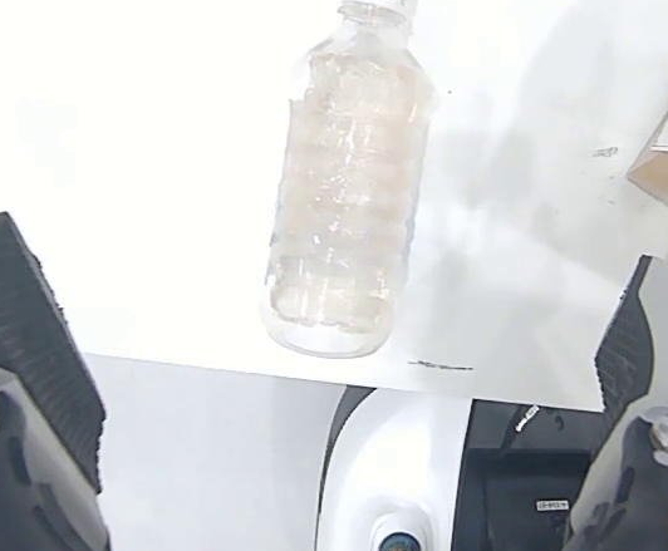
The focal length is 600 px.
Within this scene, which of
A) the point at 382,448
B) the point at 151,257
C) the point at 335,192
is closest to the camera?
the point at 335,192

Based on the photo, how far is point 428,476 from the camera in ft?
2.20

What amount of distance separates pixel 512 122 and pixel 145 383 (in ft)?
2.96

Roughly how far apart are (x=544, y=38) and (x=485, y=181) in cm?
7.8

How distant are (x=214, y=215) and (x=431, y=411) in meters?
0.42

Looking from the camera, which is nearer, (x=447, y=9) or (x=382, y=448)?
(x=447, y=9)

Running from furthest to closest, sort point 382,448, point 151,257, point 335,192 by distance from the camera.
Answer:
point 382,448 > point 151,257 > point 335,192

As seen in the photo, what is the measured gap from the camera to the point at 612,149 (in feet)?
1.01

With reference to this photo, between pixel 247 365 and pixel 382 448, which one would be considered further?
pixel 382 448

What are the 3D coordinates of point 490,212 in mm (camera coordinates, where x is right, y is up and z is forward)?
(84, 34, 322)

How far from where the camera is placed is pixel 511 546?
664mm

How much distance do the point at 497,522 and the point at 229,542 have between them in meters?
0.63

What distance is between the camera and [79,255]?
340 mm

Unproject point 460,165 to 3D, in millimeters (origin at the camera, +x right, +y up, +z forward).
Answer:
(67, 59, 316)

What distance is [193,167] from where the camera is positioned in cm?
32.3

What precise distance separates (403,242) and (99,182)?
17.1cm

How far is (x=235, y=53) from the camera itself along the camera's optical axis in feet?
1.00

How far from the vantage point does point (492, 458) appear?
2.161 ft

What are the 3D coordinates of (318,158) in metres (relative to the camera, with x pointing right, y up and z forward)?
(-0.007, 0.053, 0.269)

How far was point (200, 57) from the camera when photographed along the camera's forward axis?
0.31 m

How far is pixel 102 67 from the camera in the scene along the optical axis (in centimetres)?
31.0

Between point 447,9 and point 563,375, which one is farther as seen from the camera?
point 563,375

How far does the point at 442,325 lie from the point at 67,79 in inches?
9.69
